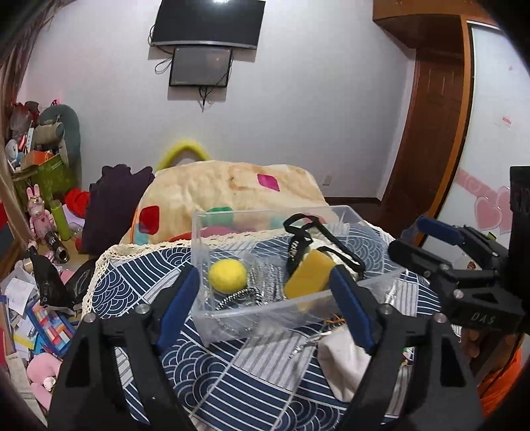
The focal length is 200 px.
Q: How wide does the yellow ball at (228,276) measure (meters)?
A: 0.048 meters
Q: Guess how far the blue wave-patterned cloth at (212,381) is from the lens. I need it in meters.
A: Somewhere near 0.151 meters.
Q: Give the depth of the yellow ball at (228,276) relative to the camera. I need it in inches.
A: Maybe 9.0 inches.
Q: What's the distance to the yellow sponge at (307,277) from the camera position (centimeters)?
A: 21.2 centimeters, roughly.
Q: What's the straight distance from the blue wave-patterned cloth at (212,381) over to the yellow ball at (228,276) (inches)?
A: roughly 4.9 inches
